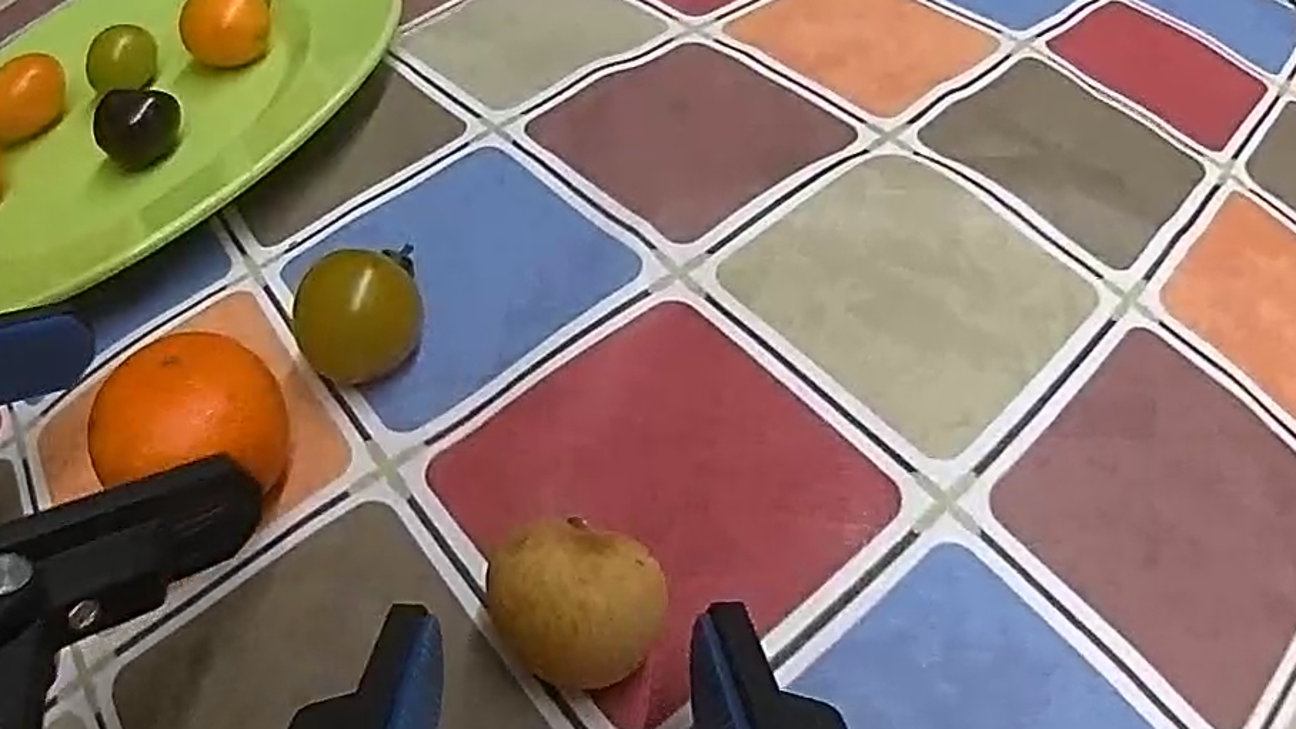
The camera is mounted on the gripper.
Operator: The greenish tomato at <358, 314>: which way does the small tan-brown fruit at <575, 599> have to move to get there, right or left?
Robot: left
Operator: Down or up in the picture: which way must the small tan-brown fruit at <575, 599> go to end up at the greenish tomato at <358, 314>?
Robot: up
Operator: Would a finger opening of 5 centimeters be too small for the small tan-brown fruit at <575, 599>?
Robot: no
